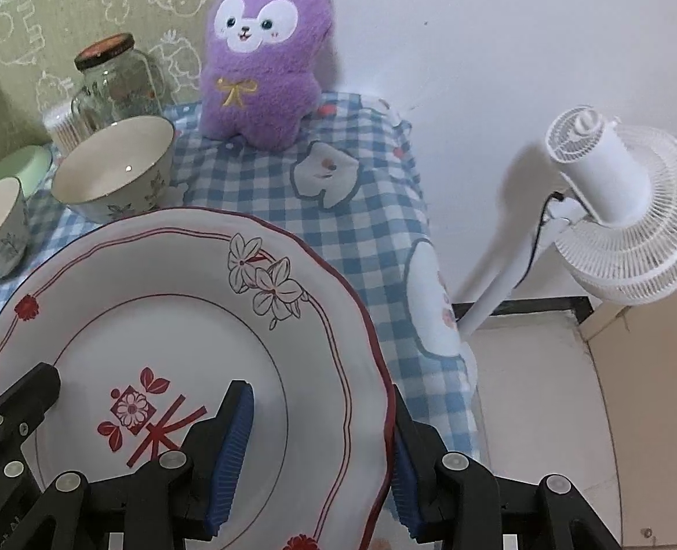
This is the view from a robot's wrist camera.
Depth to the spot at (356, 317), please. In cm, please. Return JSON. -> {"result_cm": 11.3}
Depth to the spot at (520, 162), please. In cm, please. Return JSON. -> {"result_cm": 56.3}
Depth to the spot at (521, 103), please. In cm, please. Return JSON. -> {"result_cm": 46.0}
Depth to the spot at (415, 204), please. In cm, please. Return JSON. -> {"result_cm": 31.9}
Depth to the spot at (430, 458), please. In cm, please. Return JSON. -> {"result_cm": 7.8}
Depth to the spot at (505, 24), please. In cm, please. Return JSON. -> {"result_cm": 35.1}
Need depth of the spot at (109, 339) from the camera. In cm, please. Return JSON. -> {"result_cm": 13.2}
